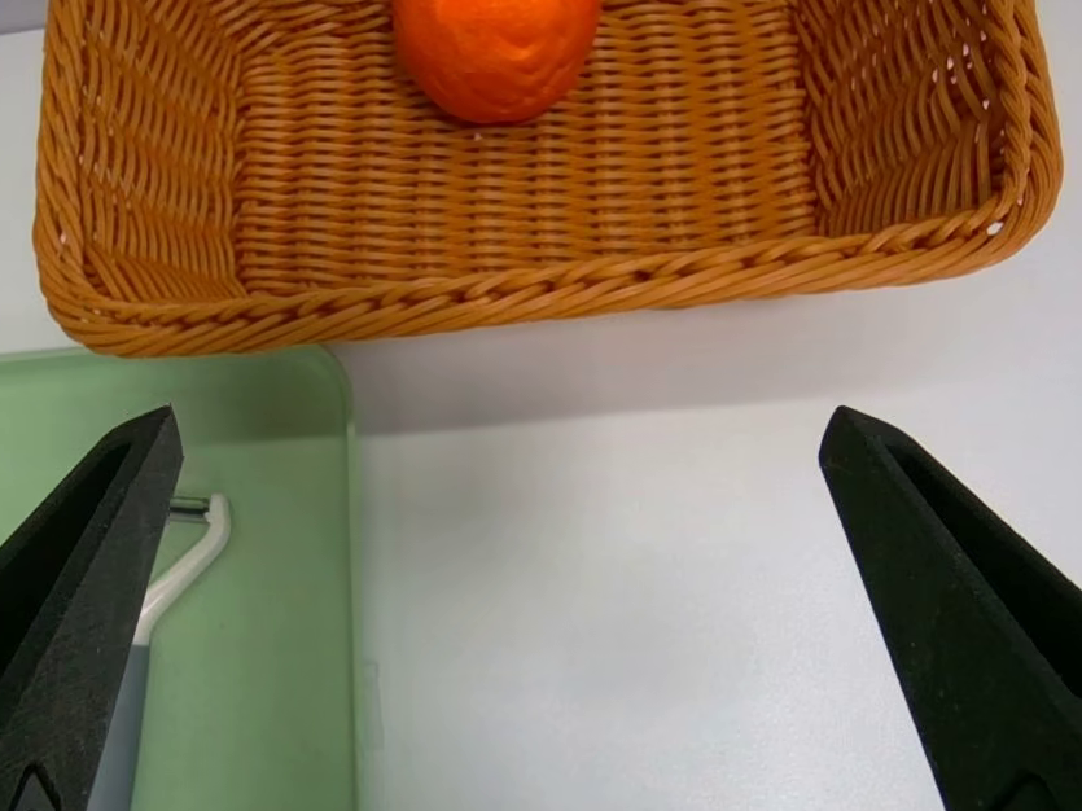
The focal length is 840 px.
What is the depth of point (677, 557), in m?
0.30
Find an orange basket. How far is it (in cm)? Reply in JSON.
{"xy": [796, 147], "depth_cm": 31.1}
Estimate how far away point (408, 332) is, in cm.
24.2
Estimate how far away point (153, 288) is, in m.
0.28
